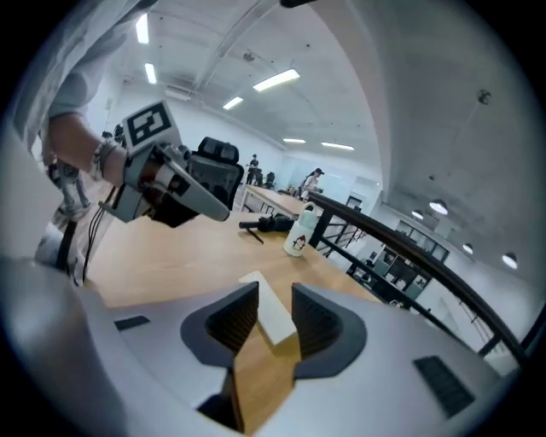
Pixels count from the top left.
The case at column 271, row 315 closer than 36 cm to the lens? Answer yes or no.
Yes
